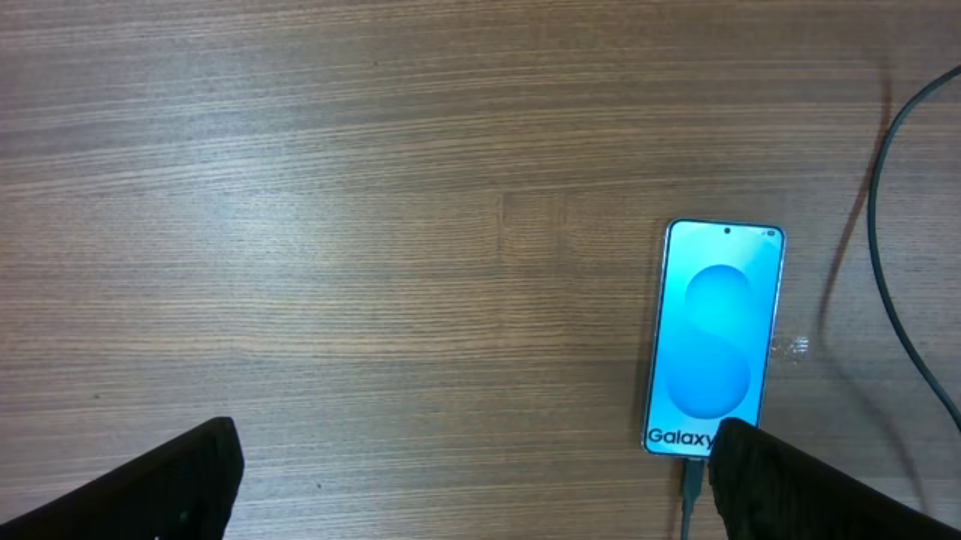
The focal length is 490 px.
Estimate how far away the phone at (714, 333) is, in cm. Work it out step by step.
Real size ≈ 14.3 cm
Edges: (700, 456), (727, 223)
Apparent size = √((727 - 700)² + (456 - 223)²) = 235 px
Depth = focal length · real size / apparent size = 490 · 14.3 / 235 = 29.8 cm
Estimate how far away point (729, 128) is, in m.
0.287
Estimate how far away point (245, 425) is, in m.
0.303
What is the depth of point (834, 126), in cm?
28.7
